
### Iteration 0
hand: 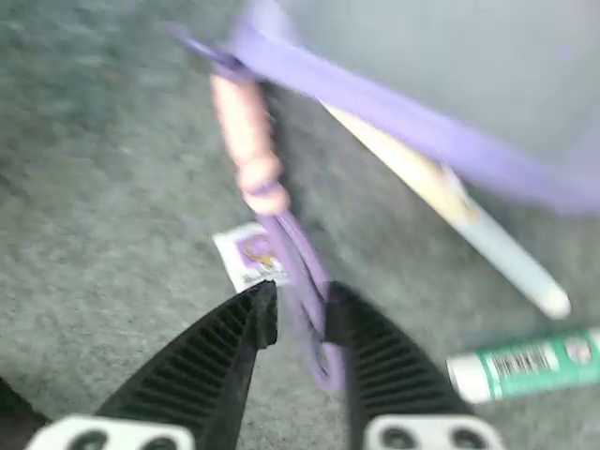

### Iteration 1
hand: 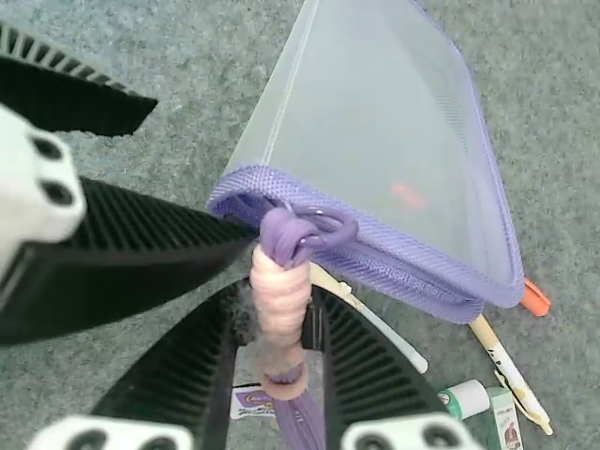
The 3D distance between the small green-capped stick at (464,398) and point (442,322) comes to 48 mm.
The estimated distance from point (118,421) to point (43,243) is 34 mm.
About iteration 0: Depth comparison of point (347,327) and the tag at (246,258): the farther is the tag at (246,258).
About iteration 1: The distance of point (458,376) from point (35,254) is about 281 mm.
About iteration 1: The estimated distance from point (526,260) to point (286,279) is 250 mm.
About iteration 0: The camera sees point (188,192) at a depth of 165 mm.
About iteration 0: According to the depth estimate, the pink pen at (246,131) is 146 mm from the camera.
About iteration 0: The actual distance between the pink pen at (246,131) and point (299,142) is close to 22 mm.
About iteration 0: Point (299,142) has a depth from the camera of 158 mm.
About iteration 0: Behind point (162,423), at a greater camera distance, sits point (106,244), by 94 mm.
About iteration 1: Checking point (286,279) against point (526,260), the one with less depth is point (286,279).
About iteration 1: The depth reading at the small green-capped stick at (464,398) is 268 mm.
